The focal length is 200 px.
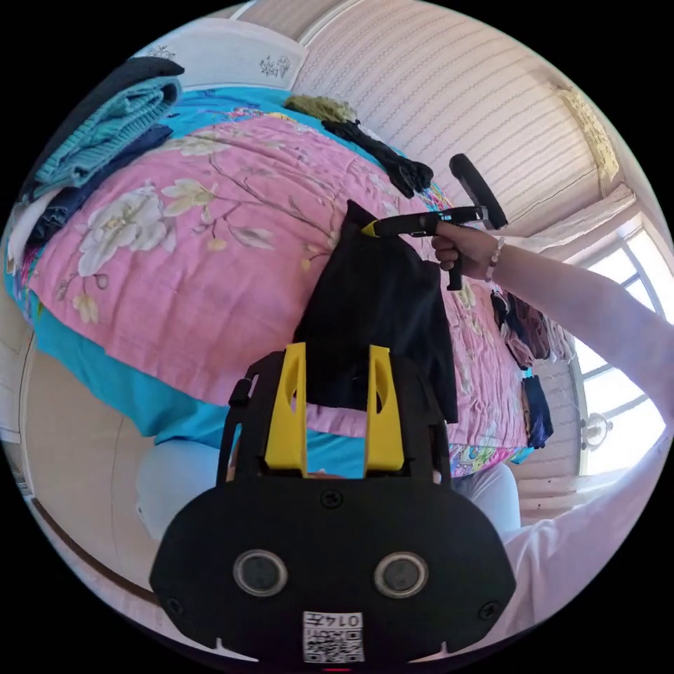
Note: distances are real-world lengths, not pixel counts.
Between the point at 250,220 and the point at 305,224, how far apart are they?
3.30 inches

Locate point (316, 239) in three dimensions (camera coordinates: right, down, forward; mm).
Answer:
(-36, -156, 270)

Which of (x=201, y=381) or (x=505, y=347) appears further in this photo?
(x=505, y=347)

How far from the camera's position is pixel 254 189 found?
236 mm

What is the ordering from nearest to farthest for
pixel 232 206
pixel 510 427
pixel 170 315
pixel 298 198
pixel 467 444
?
1. pixel 170 315
2. pixel 232 206
3. pixel 298 198
4. pixel 467 444
5. pixel 510 427

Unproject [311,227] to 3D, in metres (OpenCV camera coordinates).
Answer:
(-0.045, -0.177, 0.271)

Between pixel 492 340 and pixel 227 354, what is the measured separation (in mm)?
787

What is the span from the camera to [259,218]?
0.227 metres

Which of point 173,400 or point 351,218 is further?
point 351,218

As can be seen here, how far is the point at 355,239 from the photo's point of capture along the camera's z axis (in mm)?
294

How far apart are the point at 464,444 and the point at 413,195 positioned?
2.757ft

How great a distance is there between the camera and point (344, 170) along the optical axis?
436 millimetres

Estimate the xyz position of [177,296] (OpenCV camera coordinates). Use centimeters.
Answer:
(-16.1, -4.6, 15.3)

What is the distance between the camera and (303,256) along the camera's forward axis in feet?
0.817

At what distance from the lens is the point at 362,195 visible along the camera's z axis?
0.421m

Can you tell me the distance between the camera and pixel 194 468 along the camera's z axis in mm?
158

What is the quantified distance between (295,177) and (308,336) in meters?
0.338

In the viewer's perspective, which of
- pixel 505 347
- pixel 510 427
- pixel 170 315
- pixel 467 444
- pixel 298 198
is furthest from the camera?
pixel 505 347

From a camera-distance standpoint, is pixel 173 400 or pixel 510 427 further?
pixel 510 427

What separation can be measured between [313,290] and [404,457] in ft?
0.716

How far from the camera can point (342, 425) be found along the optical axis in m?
0.231

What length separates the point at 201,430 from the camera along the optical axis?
170 millimetres

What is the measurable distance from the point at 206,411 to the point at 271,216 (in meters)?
0.261
